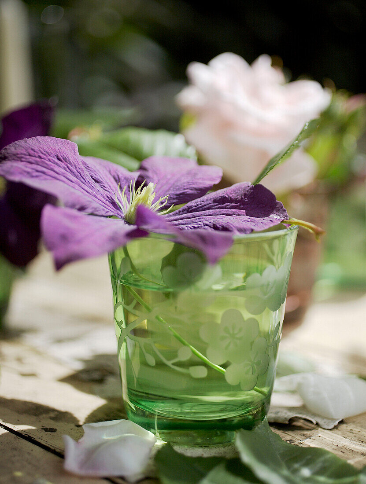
real length of the glass rim at (235, 236): 7.6cm
real length of the glass base at (196, 426): 5.6cm
real length of the pale pink rose at (251, 117): 9.7cm
required jaw opening for the green glass tumbler at (200, 333): 8.9cm
straight-line distance the green flower stem at (183, 339) to the glass rim at (235, 236): 4.9cm
